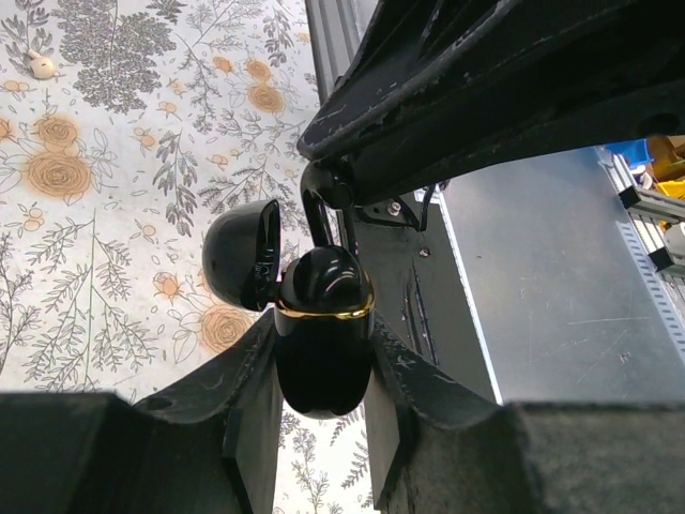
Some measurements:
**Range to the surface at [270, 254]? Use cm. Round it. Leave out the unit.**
10

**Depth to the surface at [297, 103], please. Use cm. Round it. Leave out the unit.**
50

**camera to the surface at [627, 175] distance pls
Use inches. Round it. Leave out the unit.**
31

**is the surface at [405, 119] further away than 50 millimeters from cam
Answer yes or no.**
yes

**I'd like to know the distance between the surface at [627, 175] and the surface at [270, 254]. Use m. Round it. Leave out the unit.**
0.87

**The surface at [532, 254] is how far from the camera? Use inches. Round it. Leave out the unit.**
22

